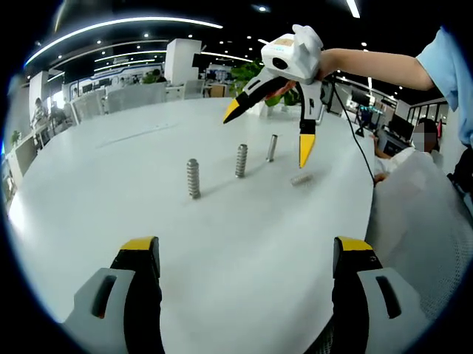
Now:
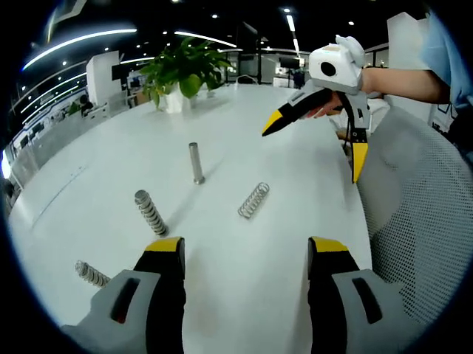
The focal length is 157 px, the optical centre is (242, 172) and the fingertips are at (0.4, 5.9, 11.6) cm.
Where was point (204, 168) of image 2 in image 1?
[274, 155]
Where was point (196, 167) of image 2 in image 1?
[272, 151]
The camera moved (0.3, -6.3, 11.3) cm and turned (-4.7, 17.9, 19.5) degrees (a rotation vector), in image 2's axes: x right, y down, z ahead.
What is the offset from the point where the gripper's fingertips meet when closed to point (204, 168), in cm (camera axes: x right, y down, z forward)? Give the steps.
Match in image 1: (274, 155)
Lens distortion: small
Without the rotation = (274, 155) rotated by (4.7, -17.9, -19.5) degrees = (216, 141)
Disparity in y = 141 − 168 = -27 px
Pixels from centre = 141 − 172 = -31 px
Depth = (focal length × move down − pixels from centre × move ahead) / disparity = (157 × (-6.3) − (-31) × 11.3) / (-27) = (-989.1 − (-350.3)) / (-27) = -638.8 / (-27) = 23.7 cm
Right of the camera ≈ -5.9 cm
Down from the camera ≈ -0.6 cm
From the fingertips = (right, down, depth) − fingertips = (-5.9, -0.6, 23.7) − (0.4, 5.9, 11.6) = (-6.3, -6.5, 12.1) cm
Between the fingers? no
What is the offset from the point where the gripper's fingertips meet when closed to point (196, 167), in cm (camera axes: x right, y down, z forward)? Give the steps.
Match in image 1: (272, 151)
Lens distortion: small
Without the rotation = (272, 151) rotated by (4.7, -17.9, -19.5) degrees = (212, 137)
Disparity in y = 137 − 167 = -30 px
Pixels from centre = 137 − 172 = -35 px
Depth = (focal length × move down − pixels from centre × move ahead) / disparity = (157 × (-6.3) − (-35) × 11.3) / (-30) = (-989.1 − (-395.5)) / (-30) = -593.6 / (-30) = 19.8 cm
Right of the camera ≈ -6.1 cm
Down from the camera ≈ -0.7 cm
From the fingertips = (right, down, depth) − fingertips = (-6.1, -0.7, 19.8) − (0.4, 5.9, 11.6) = (-6.5, -6.6, 8.2) cm
Between the fingers? no
